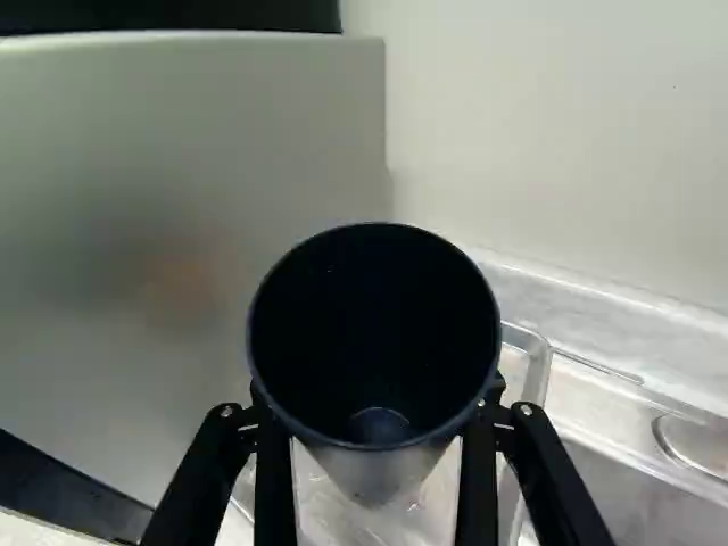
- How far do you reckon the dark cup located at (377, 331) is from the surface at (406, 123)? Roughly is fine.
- Around 30 cm.
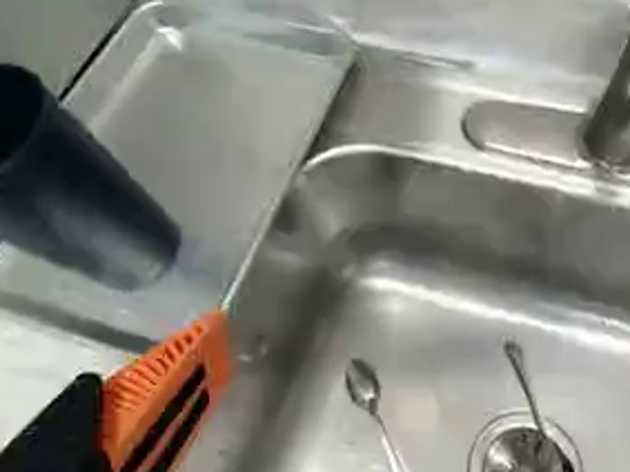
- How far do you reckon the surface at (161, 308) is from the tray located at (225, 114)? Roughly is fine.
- Around 19 cm.
